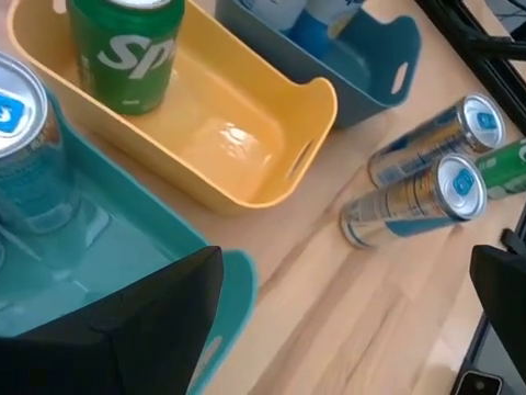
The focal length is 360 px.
**Question:** What's the lateral misalignment of the green can at (124, 29) relative to the jaws? Reply in plain English.
**Answer:** 121 millimetres left, roughly.

**Question:** What's the lateral misalignment of the silver can at (465, 131) relative to the jaws? Reply in plain English.
**Answer:** 118 millimetres right, roughly.

**Question:** What's the lateral misalignment of the blue soda can at (16, 176) relative to the jaws? Reply in plain English.
**Answer:** 146 millimetres left, roughly.

**Question:** What's the lateral misalignment of the yellow tray at (233, 135) relative to the jaws? Reply in plain English.
**Answer:** 87 millimetres left, roughly.

**Question:** Along the tool's pointing axis, how far past the tip is the yellow tray at (233, 135)? Reply in plain English.
**Answer:** Looks like 246 millimetres.

**Question:** Should the gripper go up or down in the onboard camera view so it's aimed squarely at the blue soda can at (16, 176)? Reply in plain English.
**Answer:** Direction: up.

